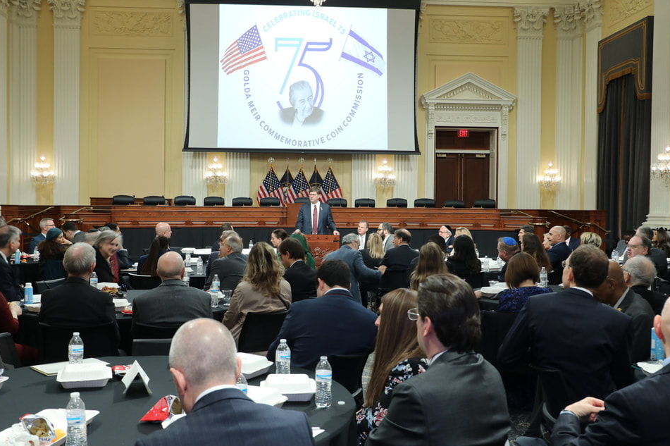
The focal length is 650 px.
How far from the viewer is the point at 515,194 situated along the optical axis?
54.5ft

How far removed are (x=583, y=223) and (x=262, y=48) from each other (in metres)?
8.32

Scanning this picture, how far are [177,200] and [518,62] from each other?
9.13 m

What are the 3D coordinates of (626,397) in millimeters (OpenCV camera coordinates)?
(918, 550, 2068)

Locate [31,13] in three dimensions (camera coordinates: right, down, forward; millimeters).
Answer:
(-7175, -4961, 15231)

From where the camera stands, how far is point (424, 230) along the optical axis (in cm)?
1373

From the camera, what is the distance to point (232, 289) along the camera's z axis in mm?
5883

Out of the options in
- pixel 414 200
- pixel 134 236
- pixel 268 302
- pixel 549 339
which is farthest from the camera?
pixel 414 200

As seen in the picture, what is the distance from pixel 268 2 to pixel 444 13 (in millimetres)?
4467

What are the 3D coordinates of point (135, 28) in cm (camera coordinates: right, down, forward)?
(-487, -474, 1578)

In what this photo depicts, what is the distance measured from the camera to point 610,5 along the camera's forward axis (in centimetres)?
1487

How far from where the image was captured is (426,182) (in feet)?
54.2

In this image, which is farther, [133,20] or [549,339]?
[133,20]

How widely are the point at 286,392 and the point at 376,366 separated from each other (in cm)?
38

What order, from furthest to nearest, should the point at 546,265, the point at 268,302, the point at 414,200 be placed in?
the point at 414,200 → the point at 546,265 → the point at 268,302

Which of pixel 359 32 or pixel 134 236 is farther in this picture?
pixel 359 32

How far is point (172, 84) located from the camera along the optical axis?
1592 centimetres

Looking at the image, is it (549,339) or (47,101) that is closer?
(549,339)

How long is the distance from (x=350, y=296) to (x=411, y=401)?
5.52 feet

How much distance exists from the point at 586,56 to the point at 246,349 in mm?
14229

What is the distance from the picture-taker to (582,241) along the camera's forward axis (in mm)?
8062

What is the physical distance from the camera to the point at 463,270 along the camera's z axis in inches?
266

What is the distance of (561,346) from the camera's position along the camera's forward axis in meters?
3.29
